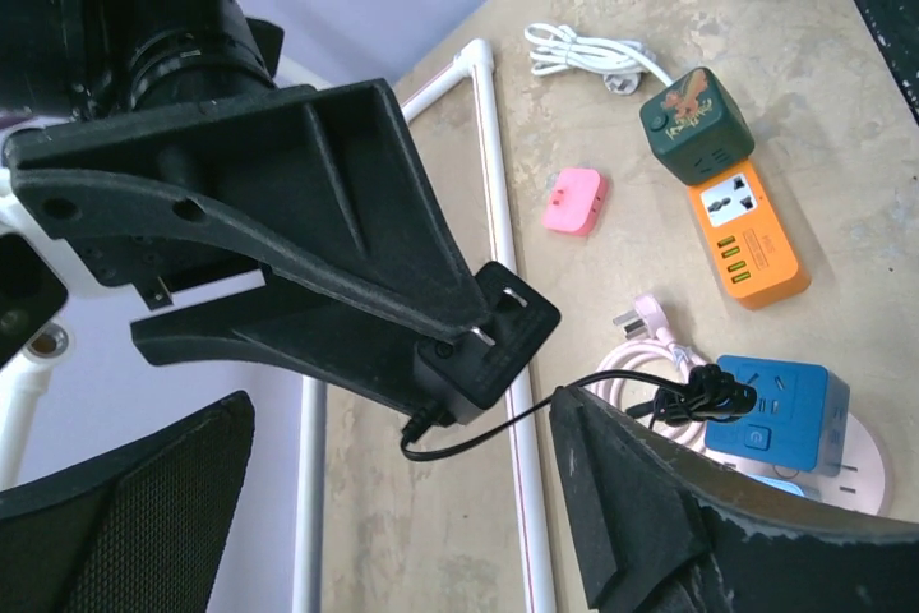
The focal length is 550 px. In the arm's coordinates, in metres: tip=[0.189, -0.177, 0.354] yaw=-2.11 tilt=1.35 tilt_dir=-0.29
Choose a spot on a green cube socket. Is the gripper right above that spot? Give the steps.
Green cube socket: at (694, 121)
Spot straight below the gripper: (804, 484)
Gap right in the picture ≈ 0.012 m (measured in the arm's xy plane; from this camera angle, the point appears left of the landing spot)
Gap up in the picture ≈ 0.240 m
Picture right, in the arm's axes = (cos(yaw), sin(yaw)) = (cos(-2.11), sin(-2.11)) = (-0.513, -0.858)
Picture up, in the arm's axes = (-sin(yaw), cos(yaw)) = (0.858, -0.513)
Move = gap right × picture right + gap up × picture up = 0.012 × (-0.513, -0.858) + 0.240 × (0.858, -0.513) = (0.200, -0.133) m
New position = tip + move = (0.189, -0.177) + (0.200, -0.133) = (0.389, -0.310) m
Distance to move = √(0.200² + (-0.133)²) = 0.240 m
Lined up (within 0.02 m)? 0.240 ≥ 0.02, so no
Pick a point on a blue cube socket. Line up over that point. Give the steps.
Blue cube socket: at (771, 409)
Spot straight below the gripper: (804, 484)
Gap right in the picture ≈ 0.016 m (measured in the arm's xy plane; from this camera angle, the point appears left of the landing spot)
Gap up in the picture ≈ 0.034 m
Picture right, in the arm's axes = (cos(yaw), sin(yaw)) = (cos(-2.11), sin(-2.11)) = (-0.513, -0.858)
Picture up, in the arm's axes = (-sin(yaw), cos(yaw)) = (0.858, -0.513)
Move = gap right × picture right + gap up × picture up = 0.016 × (-0.513, -0.858) + 0.034 × (0.858, -0.513) = (0.021, -0.031) m
New position = tip + move = (0.189, -0.177) + (0.021, -0.031) = (0.210, -0.208) m
Distance to move = √(0.021² + (-0.031)²) = 0.037 m
Lined up before the move (within 0.02 m)? 0.037 ≥ 0.02, so no
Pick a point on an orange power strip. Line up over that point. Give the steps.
Orange power strip: at (752, 243)
Spot straight below the gripper: (804, 484)
Gap right in the picture ≈ 0.013 m (measured in the arm's xy plane; from this camera angle, the point appears left of the landing spot)
Gap up in the picture ≈ 0.165 m
Picture right, in the arm's axes = (cos(yaw), sin(yaw)) = (cos(-2.11), sin(-2.11)) = (-0.513, -0.858)
Picture up, in the arm's axes = (-sin(yaw), cos(yaw)) = (0.858, -0.513)
Move = gap right × picture right + gap up × picture up = 0.013 × (-0.513, -0.858) + 0.165 × (0.858, -0.513) = (0.135, -0.096) m
New position = tip + move = (0.189, -0.177) + (0.135, -0.096) = (0.324, -0.273) m
Distance to move = √(0.135² + (-0.096)²) = 0.166 m
Lined up before the move (within 0.02 m)? 0.166 ≥ 0.02, so no
